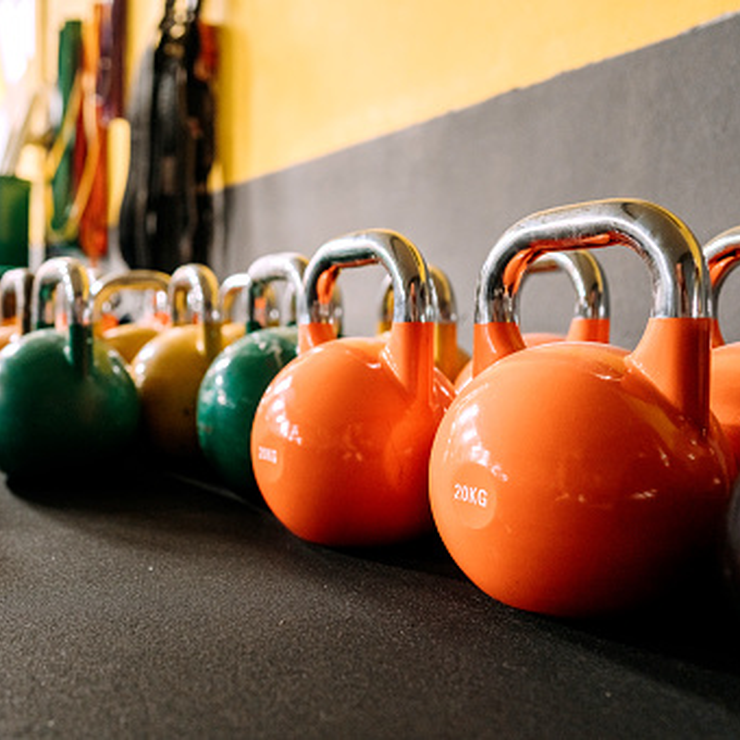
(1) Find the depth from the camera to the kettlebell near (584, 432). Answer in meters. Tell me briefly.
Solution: About 0.841m from the camera.
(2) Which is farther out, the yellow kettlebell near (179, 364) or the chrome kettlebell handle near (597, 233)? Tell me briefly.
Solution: The more distant is the yellow kettlebell.
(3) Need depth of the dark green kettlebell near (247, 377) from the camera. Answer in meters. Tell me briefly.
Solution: Looks like 1.214m.
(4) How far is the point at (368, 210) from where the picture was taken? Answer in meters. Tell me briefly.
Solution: The point at (368, 210) sits about 1.787m away.
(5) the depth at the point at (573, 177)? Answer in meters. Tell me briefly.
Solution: It's roughly 1.372m from the lens.
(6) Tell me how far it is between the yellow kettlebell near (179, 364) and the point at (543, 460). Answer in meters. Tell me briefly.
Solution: My estimate is 0.625m.
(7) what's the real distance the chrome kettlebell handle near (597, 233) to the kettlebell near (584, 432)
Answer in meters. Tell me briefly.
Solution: The distance is about 0.168m.
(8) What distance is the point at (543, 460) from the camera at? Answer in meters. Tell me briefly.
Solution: I'd estimate 0.849m.
